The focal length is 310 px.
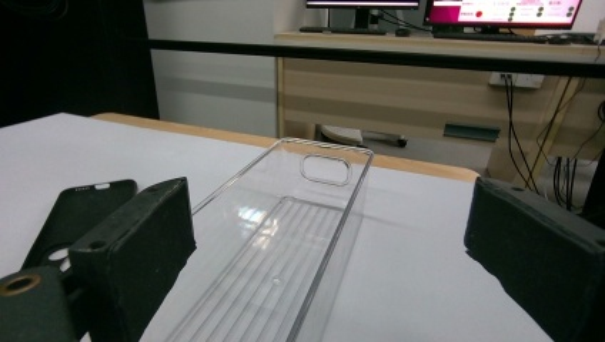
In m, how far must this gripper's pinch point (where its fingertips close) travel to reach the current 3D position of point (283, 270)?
0.16

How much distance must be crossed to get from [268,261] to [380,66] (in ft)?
4.22

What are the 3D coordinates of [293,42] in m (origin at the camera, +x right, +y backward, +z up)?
(-0.038, -1.416, 0.590)

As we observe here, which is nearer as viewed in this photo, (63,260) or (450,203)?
(63,260)

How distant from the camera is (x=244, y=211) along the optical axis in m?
0.28

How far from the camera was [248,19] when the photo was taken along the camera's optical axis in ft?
4.73

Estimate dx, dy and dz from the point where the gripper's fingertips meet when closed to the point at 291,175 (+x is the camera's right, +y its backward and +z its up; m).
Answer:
(-0.020, -0.234, 0.001)

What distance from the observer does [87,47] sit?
144.1cm

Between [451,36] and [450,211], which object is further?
[451,36]

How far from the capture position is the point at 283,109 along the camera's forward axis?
1634 mm

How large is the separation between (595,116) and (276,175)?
143.6 centimetres

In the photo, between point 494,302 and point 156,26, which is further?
point 156,26

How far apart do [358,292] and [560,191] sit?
1.71 metres

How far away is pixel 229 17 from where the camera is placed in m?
1.47

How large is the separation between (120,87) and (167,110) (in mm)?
371

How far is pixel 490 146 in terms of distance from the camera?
1.35m

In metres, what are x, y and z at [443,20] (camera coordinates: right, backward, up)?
(0.702, -1.529, 0.747)

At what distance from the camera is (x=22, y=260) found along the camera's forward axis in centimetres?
26.1

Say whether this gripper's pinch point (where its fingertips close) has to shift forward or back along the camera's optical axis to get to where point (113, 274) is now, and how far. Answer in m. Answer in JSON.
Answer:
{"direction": "back", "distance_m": 0.052}

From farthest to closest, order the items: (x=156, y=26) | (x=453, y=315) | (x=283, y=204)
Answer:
(x=156, y=26)
(x=283, y=204)
(x=453, y=315)

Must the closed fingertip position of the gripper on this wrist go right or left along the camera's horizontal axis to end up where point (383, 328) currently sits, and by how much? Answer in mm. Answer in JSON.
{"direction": "right", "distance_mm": 46}

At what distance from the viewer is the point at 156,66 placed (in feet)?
5.77

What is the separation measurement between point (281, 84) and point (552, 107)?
45.60 inches

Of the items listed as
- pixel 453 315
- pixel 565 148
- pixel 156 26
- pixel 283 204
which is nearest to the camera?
pixel 453 315

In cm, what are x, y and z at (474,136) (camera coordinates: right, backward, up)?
(75.7, -135.0, 15.2)

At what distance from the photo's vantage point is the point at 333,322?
213mm

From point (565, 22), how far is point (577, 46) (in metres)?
0.30
